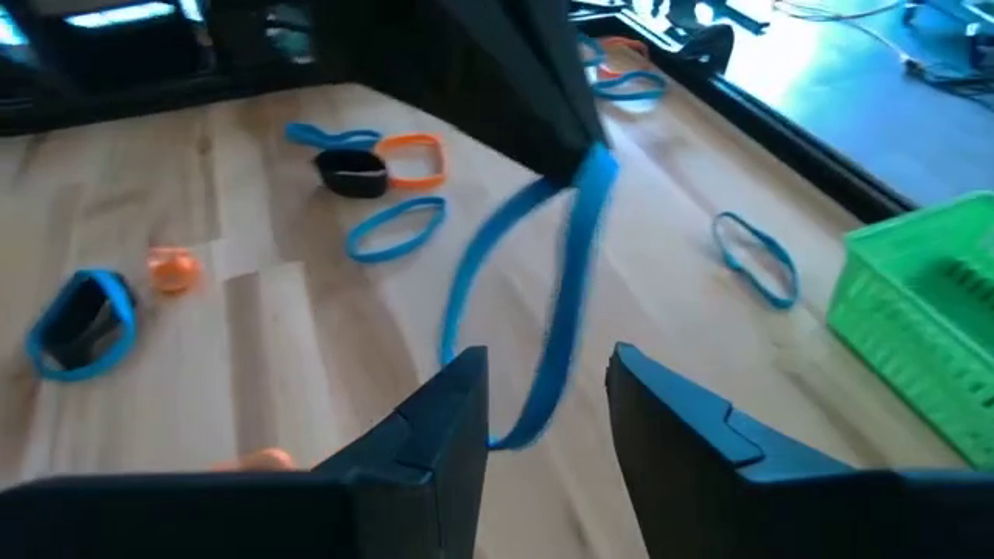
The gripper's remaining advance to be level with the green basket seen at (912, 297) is 11.4 centimetres.
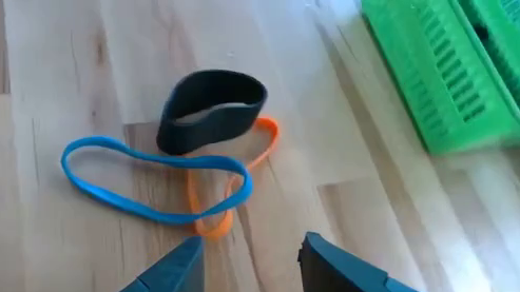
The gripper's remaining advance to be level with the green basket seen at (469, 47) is 9.1 centimetres.
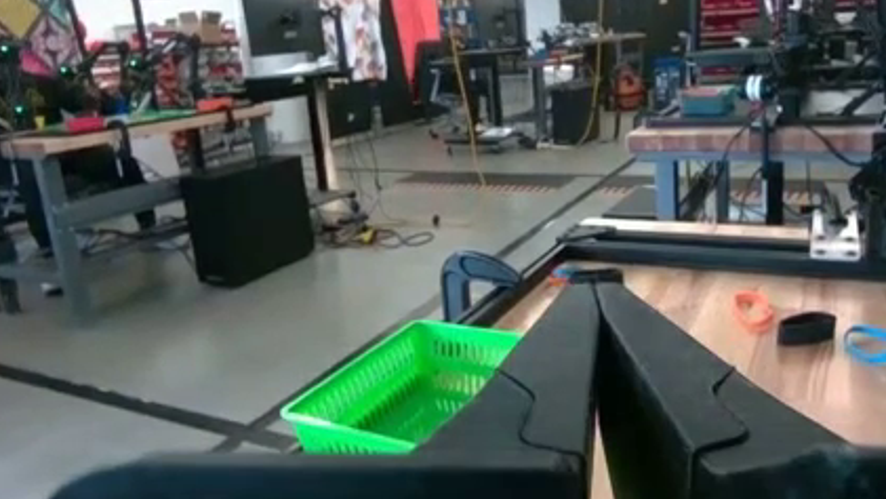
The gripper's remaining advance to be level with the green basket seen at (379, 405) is 31.8 centimetres.
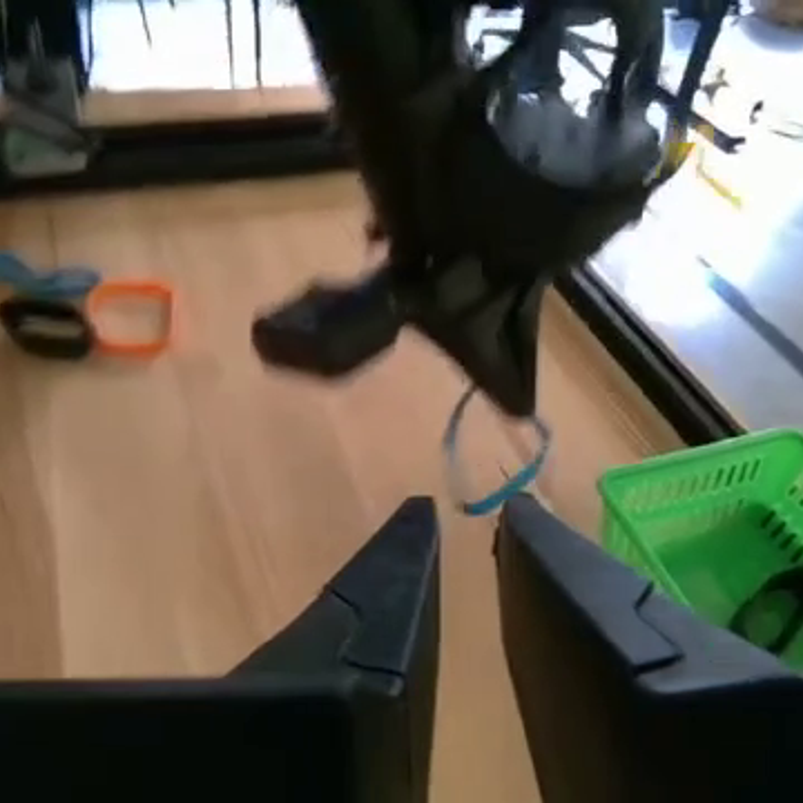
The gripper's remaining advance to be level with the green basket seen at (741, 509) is 21.1 centimetres.
